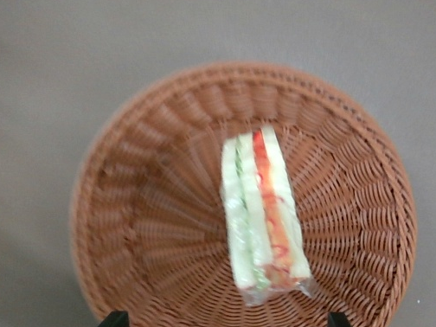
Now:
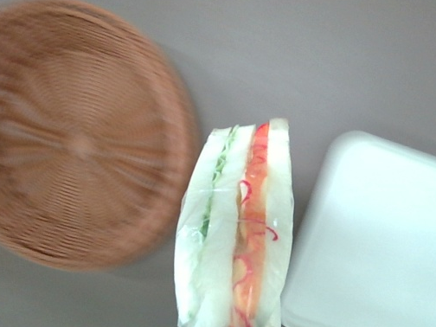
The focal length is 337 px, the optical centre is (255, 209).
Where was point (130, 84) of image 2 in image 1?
[320, 171]
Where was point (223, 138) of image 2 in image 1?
moved
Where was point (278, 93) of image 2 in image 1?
out of view
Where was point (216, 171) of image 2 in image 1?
moved
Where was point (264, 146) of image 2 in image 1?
moved
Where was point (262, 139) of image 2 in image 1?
moved
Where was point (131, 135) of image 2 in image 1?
[304, 231]
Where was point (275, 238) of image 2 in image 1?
moved
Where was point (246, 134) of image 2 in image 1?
moved
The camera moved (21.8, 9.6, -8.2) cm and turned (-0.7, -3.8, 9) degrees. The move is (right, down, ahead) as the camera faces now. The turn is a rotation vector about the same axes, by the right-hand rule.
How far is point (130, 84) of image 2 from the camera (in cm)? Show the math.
Same point in image 1: (320, 171)
Lens distortion: small
Corrected for the turn = (320, 171) rotated by (0.7, 3.8, -9) degrees = (336, 155)
Disparity in x = 336 - 130 = 206 px
Pixels from centre = 336 - 255 = 81 px
Depth = (focal length * move right - pixels from centre * move ahead) / disparity = (337 * 21.8 - 81 * (-8.2)) / 206 = (7346.6 - (-664.2)) / 206 = 8010.8 / 206 = 38.9 cm
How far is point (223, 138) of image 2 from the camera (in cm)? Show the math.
Same point in image 1: it moved, so can't triangulate
Estimated depth ~ 16.1 cm
